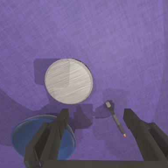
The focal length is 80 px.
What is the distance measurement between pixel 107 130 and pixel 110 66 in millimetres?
173

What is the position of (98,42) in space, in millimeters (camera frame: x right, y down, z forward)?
(28, -77, 148)

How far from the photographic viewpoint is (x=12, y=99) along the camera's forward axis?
0.637 ft

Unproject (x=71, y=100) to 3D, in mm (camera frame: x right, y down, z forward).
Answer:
(-22, 32, 150)

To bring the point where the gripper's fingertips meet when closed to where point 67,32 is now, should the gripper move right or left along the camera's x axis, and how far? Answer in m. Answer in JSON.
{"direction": "left", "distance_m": 0.051}

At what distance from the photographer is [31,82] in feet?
0.587

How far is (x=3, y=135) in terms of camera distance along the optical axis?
0.232 metres

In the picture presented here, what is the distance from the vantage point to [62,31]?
14.5 cm

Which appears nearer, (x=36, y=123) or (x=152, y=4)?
(x=152, y=4)

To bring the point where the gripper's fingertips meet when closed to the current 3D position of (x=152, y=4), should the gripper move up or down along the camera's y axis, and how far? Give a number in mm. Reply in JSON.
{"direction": "up", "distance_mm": 185}

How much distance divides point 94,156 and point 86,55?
0.996 feet

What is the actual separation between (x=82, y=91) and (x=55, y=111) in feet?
0.341

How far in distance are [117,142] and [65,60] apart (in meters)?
0.265

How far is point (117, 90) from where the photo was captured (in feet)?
0.582

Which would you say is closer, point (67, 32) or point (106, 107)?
point (67, 32)

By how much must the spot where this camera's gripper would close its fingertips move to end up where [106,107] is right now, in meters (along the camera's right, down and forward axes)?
(0.033, 0.006, 0.054)

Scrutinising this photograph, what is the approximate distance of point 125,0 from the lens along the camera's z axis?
0.416ft

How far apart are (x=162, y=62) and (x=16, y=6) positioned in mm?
285

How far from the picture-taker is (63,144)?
21.4 centimetres

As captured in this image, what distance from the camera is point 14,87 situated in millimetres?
184

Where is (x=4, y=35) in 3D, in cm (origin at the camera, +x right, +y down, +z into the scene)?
(-14.2, -8.7, 15.2)

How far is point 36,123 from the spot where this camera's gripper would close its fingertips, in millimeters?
161

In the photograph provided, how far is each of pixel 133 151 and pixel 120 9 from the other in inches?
14.44

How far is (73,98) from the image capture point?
0.486 ft
